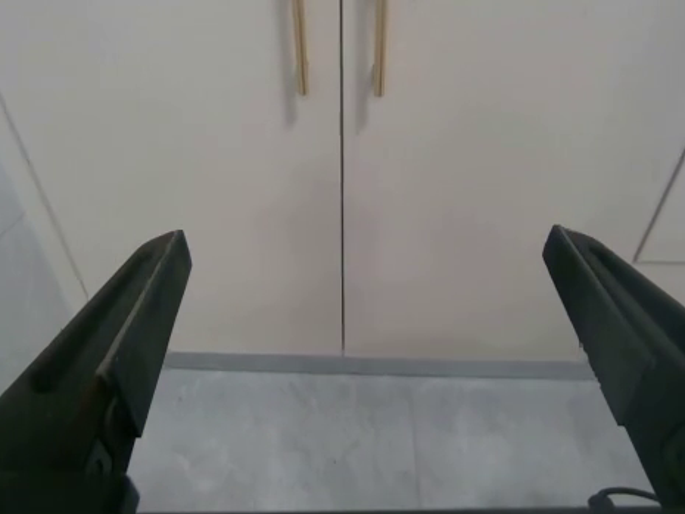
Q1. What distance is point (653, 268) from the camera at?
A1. 67.2 cm

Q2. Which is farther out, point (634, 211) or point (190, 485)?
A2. point (190, 485)

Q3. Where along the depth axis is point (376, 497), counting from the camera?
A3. 72.3 cm

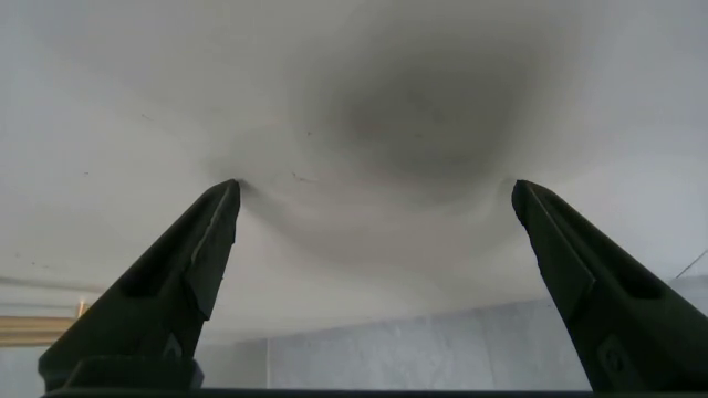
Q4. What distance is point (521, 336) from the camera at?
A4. 61.1 cm

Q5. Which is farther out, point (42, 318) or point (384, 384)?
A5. point (384, 384)

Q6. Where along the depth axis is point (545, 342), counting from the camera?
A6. 59.2 cm

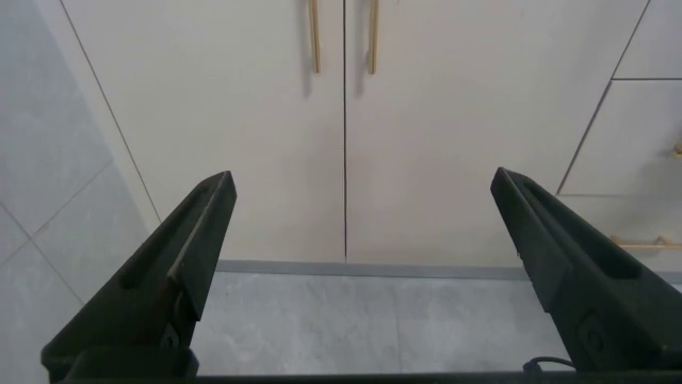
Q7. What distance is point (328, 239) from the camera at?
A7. 75.4 cm

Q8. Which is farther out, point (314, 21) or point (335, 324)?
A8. point (335, 324)

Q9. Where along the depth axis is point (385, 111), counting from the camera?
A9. 56.5 cm

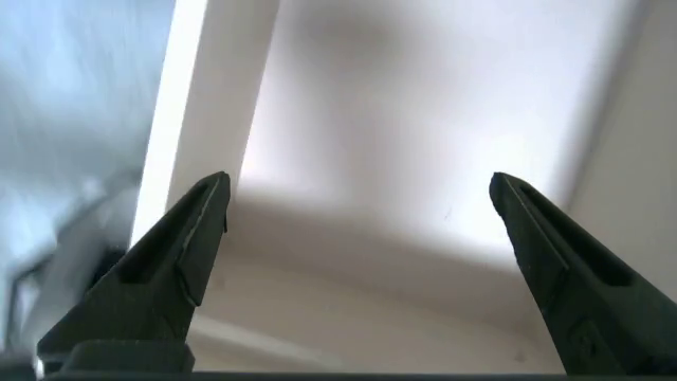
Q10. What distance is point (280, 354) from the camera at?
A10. 22.4 cm

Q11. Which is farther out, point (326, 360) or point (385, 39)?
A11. point (385, 39)

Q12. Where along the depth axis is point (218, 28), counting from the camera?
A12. 24.1 cm

